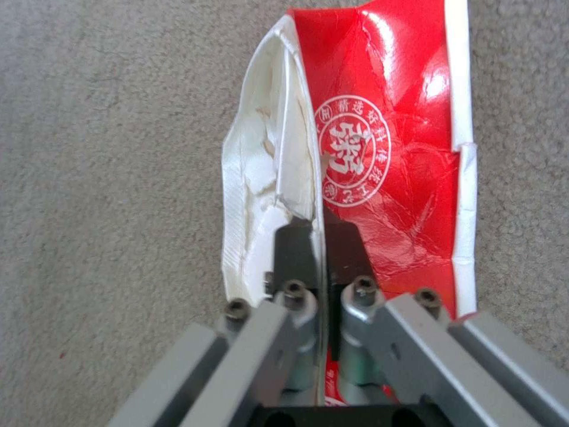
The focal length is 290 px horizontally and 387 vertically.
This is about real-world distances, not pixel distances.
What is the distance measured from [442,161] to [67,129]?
226 millimetres

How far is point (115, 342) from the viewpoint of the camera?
0.165m

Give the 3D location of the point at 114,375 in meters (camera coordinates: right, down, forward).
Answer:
(-0.099, 0.070, 0.164)

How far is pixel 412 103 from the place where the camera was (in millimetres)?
134

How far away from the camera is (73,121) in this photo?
0.189 m

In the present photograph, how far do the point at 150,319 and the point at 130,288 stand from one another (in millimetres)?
19

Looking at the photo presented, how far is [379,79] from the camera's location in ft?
0.453

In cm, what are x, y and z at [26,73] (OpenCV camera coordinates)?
(-18.8, -7.7, 20.7)

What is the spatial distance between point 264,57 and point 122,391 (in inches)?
6.21

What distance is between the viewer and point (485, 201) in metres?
0.129

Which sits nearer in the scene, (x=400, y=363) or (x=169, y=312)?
(x=400, y=363)

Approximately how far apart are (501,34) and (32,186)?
11.17 inches

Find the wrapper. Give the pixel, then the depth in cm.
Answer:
(386, 154), 13.6 cm

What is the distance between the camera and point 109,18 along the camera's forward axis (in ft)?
0.613

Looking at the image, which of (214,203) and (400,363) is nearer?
(400,363)

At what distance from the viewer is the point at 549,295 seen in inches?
4.46

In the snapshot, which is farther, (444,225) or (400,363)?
(444,225)

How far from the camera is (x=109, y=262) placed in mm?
172
